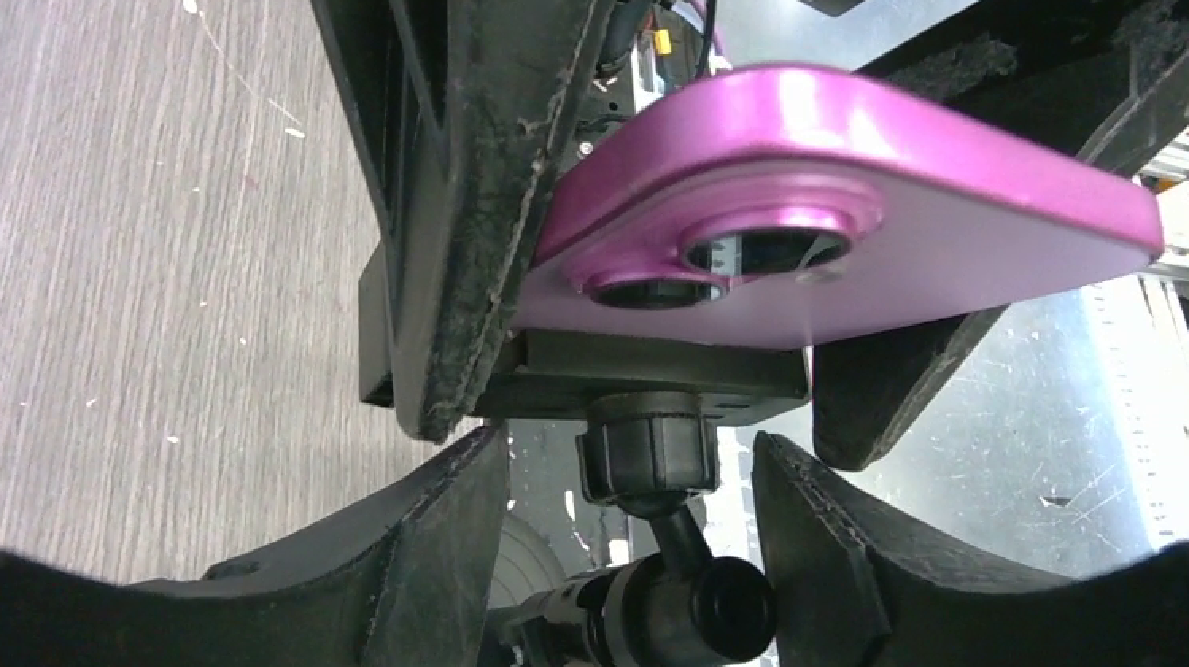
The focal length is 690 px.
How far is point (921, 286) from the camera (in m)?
0.089
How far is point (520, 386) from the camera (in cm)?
11.2
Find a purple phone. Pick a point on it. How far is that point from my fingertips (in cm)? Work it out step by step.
Where the fingertips would meet: at (622, 441), depth ≈ 14.9 cm
Purple phone: at (798, 212), depth ≈ 5.8 cm
Ahead = object depth - fingertip depth = 5.8 - 14.9 = -9.1 cm
Right of the fingertips ≈ 1.7 cm
Down from the fingertips ≈ -3.0 cm
Total distance = √(ahead² + right² + down²) = √((-9.1)² + 1.7² + (-3.0)²) = 9.7 cm
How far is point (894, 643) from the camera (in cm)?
6.8
